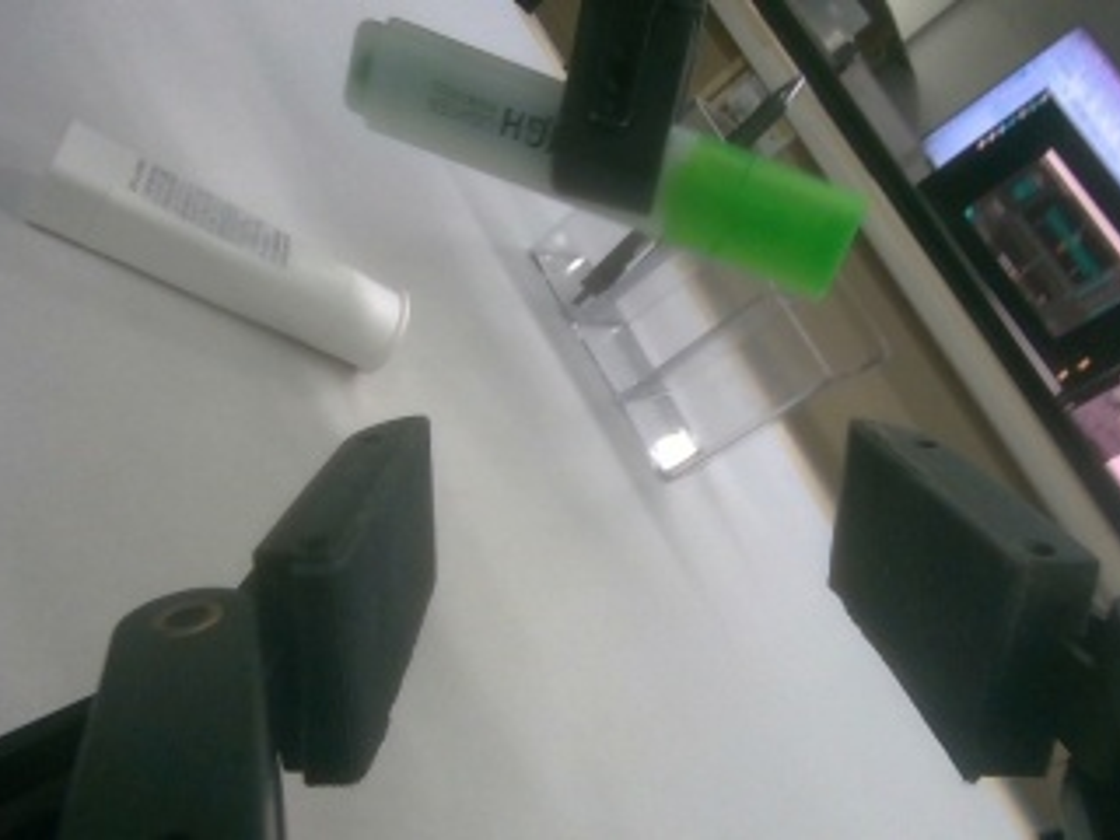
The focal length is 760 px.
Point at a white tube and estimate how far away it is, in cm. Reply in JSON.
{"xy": [117, 201], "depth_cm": 16.8}
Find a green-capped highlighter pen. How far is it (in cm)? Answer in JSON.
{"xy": [439, 96], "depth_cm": 17.0}
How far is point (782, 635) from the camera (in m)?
0.342
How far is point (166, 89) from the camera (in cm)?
22.9
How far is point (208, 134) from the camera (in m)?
0.232
